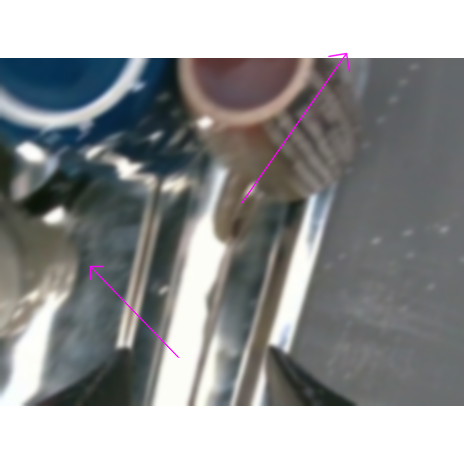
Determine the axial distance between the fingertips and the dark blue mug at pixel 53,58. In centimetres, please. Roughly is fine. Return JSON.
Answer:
{"estimate_cm": 8}
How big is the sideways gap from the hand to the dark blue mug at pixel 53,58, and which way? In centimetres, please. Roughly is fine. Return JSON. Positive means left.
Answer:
{"left_cm": 5}
